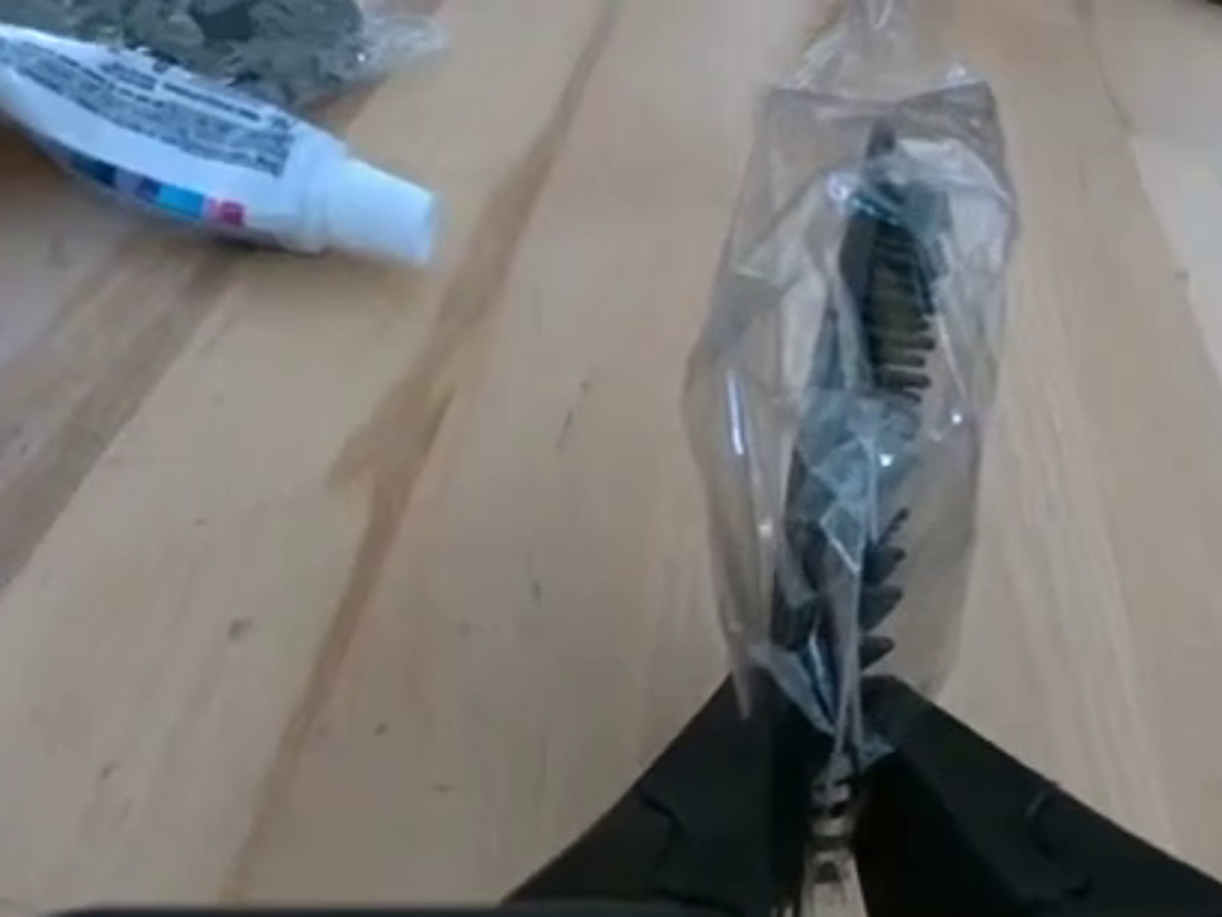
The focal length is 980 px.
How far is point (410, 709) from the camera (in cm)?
14.1
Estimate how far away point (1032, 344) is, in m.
0.247
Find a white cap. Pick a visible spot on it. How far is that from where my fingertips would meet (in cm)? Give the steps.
Where the fingertips would meet: pixel (805, 712), depth ≈ 10.9 cm
White cap: pixel (377, 210), depth ≈ 18.7 cm
Forward = object depth − fingertip depth = 18.7 − 10.9 = 7.8 cm
Right of the fingertips ≈ -7.4 cm
Down from the fingertips ≈ -8.3 cm
Total distance = √(forward² + right² + down²) = √(7.8² + (-7.4)² + (-8.3)²) = 13.6 cm
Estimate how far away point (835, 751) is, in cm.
8.8
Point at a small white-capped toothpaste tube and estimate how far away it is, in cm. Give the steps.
Pixel: (204, 153)
Edges: (140, 208), (190, 73)
Apparent size = √((190 − 140)² + (208 − 73)²) = 144 px
True size ≈ 2.7 cm
Depth = focal length × true size / apparent size = 980 × 2.7 / 144 = 18.4 cm
